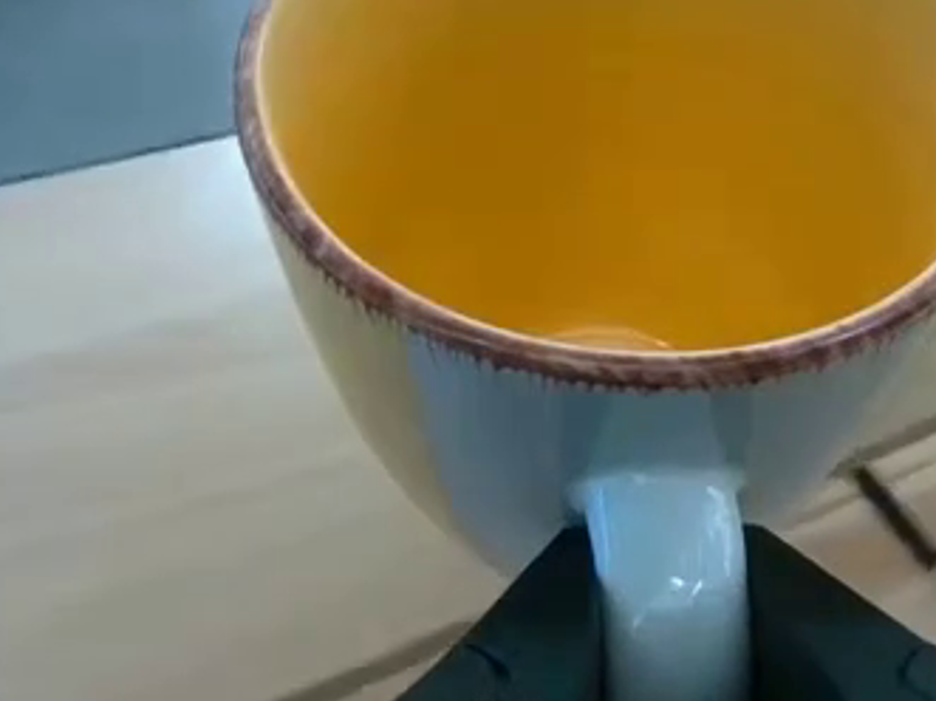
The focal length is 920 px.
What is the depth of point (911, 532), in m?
0.419
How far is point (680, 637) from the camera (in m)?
0.082
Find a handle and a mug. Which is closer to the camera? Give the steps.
Handle: at (665, 532), depth ≈ 8.7 cm
Mug: at (634, 128), depth ≈ 14.4 cm
Depths: 8.7 < 14.4
Answer: handle
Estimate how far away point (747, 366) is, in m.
0.082
